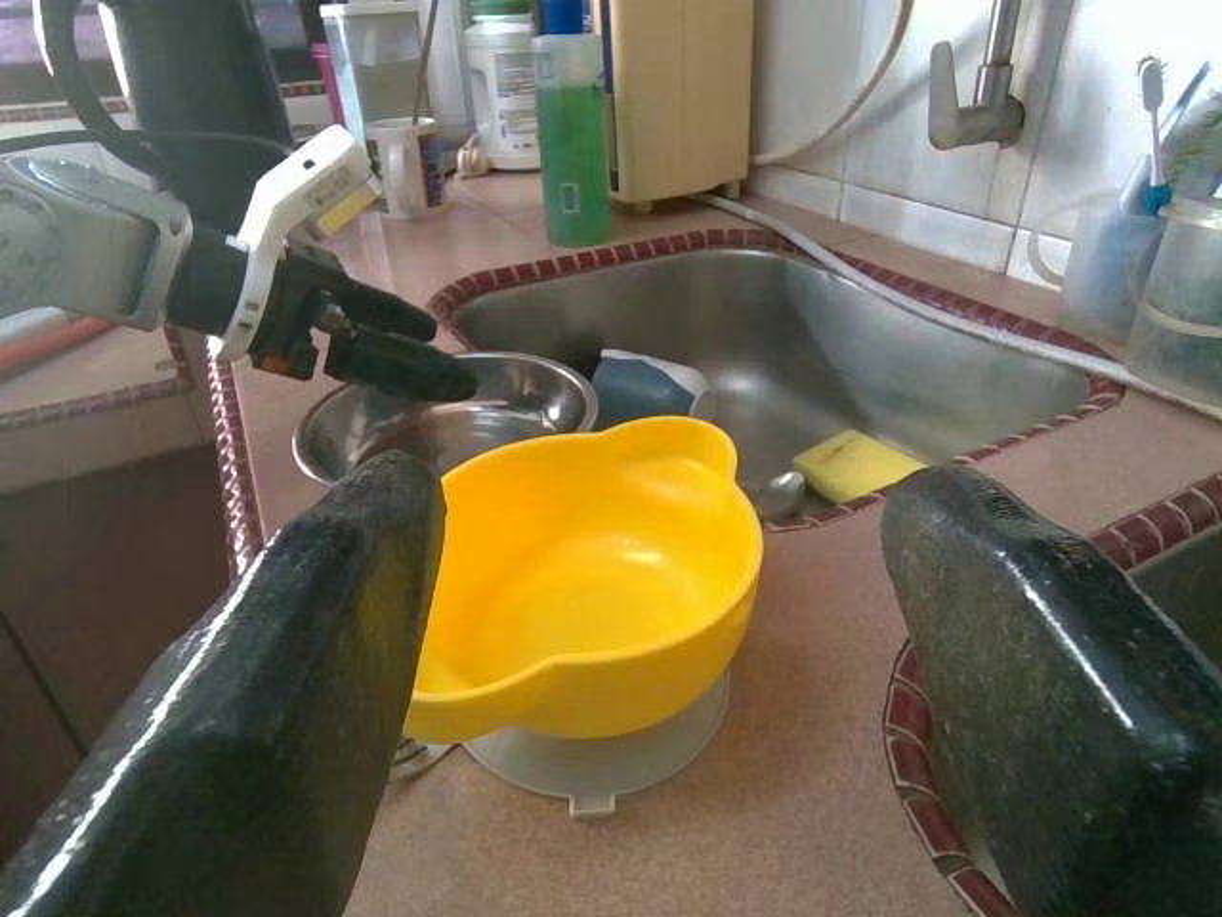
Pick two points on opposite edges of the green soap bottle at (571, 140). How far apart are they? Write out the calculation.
Actual size ~ 5.5 cm
Opposite edges: (541, 142), (604, 138)
Size in pixels = sqrt((604 - 541)**2 + (142 - 138)**2) = 63 px
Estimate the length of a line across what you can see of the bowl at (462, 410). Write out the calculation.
Actual size ~ 14.2 cm
Opposite edges: (295, 457), (581, 377)
Size in pixels = sqrt((581 - 295)**2 + (457 - 377)**2) = 297 px
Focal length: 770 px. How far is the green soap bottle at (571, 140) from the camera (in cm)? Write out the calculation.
Depth = focal length * actual size / size in pixels = 770 * 5.5 / 63 = 67.2 cm
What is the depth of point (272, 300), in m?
0.358
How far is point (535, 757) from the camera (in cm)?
23.8
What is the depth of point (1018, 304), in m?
0.543
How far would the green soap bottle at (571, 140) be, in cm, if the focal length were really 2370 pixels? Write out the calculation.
Depth = focal length * actual size / size in pixels = 2370 * 5.5 / 63 = 206.9 cm
